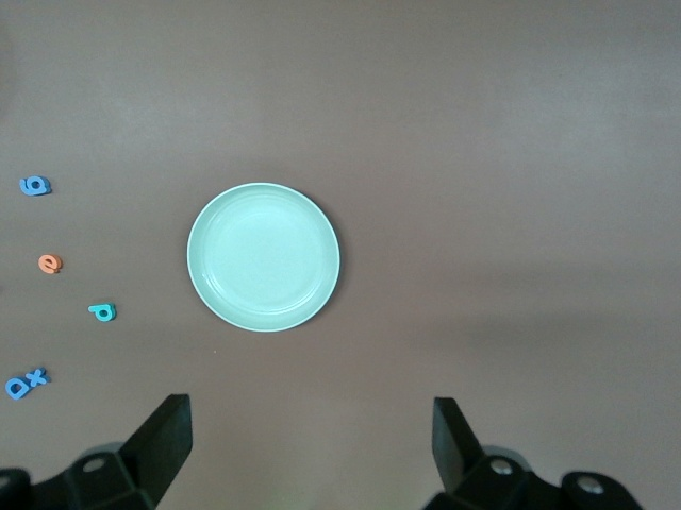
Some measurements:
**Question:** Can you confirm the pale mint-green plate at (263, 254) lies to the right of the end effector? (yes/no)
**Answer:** no

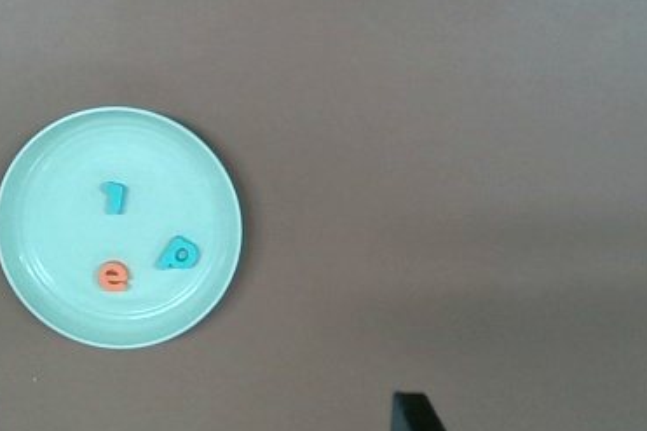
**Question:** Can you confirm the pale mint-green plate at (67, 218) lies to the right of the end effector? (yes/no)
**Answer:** no

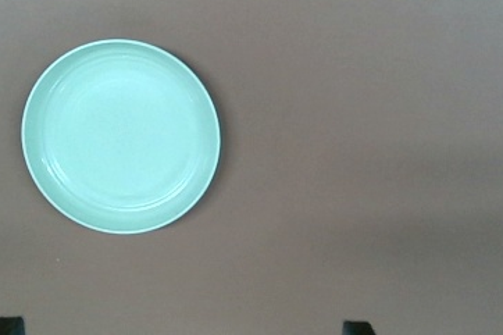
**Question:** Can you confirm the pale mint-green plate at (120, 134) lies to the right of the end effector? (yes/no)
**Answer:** no

